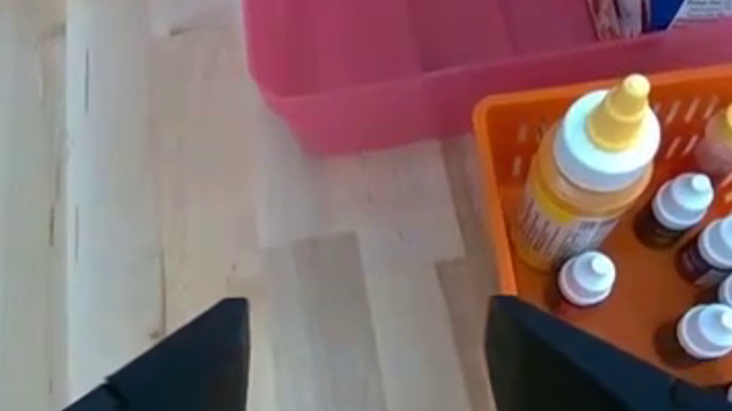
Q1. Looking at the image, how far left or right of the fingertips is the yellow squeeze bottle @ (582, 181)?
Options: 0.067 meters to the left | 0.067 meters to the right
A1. 0.067 meters to the right

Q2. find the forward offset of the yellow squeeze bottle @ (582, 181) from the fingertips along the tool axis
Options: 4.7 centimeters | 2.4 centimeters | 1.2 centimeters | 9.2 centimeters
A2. 9.2 centimeters

